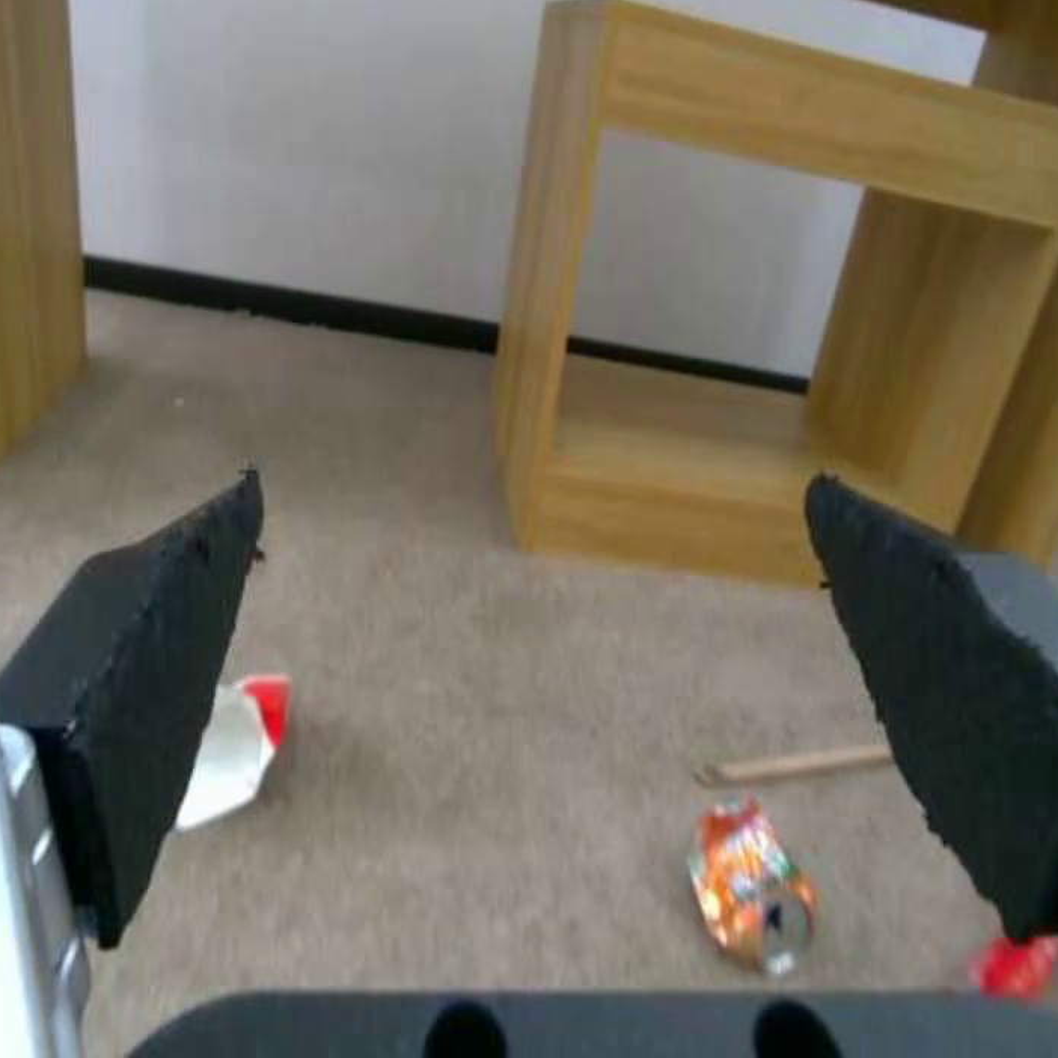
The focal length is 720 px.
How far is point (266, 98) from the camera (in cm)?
125.7
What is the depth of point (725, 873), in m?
0.546
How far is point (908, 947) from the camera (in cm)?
57.1
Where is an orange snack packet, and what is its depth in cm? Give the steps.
Location: (746, 898)
Opposite edges: (703, 921), (793, 861)
Span in pixels = sqrt((793 - 703)^2 + (921 - 861)^2) = 108 px
Real span: about 8.0 cm
Depth = focal length * real span / span in pixels = 720 * 8.0 / 108 = 53.3 cm
